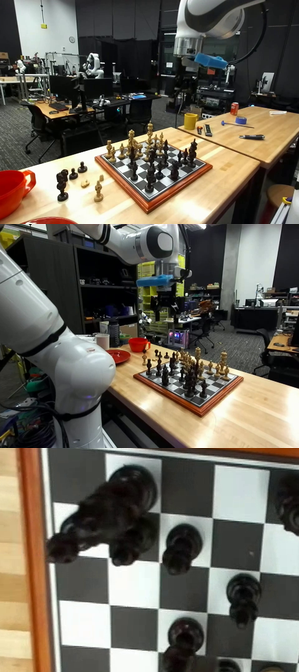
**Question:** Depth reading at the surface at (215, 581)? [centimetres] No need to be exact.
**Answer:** 43 cm

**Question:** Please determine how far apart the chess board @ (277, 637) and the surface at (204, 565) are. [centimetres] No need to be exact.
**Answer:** 9 cm

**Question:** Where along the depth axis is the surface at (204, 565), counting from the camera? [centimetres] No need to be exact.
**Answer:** 43 cm

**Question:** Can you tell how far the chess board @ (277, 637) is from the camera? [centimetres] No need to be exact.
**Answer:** 43 cm

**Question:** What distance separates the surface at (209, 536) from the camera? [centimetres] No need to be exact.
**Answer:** 42 cm

